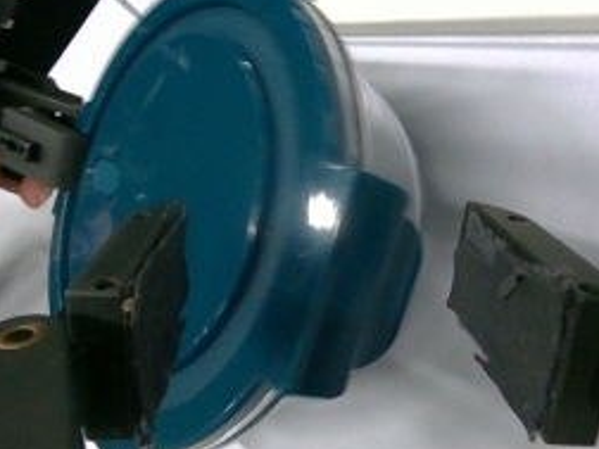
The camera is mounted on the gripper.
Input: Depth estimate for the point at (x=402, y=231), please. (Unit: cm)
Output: 11.3 centimetres
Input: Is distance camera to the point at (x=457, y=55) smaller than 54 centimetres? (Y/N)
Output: Y
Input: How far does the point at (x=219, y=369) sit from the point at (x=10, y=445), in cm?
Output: 7.4 centimetres
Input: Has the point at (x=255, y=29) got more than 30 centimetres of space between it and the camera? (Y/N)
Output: N
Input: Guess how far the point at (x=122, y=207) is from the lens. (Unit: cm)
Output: 17.6 centimetres
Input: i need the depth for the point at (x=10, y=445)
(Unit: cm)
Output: 5.0 centimetres
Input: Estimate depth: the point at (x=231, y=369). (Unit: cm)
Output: 12.0 centimetres
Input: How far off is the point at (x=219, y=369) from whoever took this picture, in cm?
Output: 12.3 centimetres
